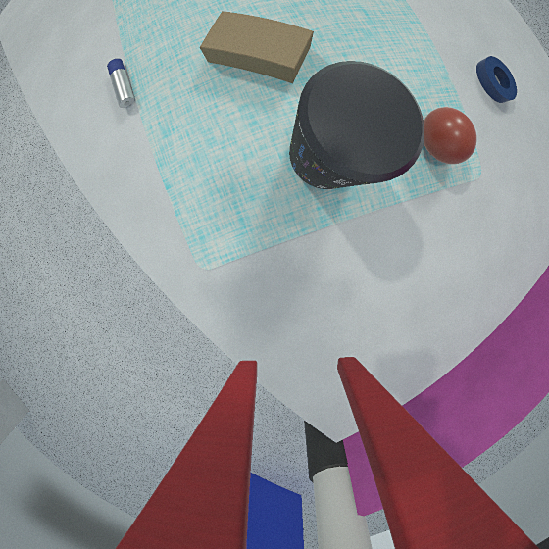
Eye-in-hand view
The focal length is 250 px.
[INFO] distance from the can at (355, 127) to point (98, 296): 121.5 centimeters
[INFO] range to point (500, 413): 20.4 centimeters
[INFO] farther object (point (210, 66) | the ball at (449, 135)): point (210, 66)
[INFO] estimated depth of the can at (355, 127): 9.7 centimeters
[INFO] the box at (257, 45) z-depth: 15.2 centimeters
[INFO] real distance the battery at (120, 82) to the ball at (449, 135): 31.7 centimeters
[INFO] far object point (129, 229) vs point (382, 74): point (129, 229)
